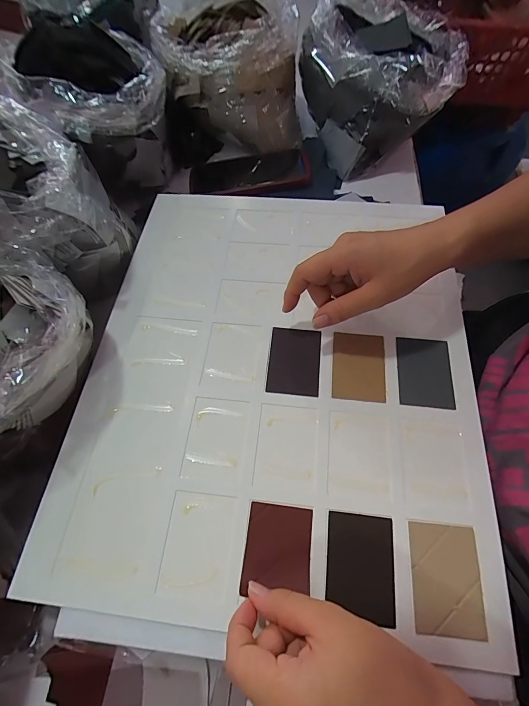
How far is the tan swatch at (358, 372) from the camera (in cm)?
32.1
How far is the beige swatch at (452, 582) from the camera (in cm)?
24.6
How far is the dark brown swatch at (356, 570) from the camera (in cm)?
25.1
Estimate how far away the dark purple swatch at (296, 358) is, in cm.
32.8
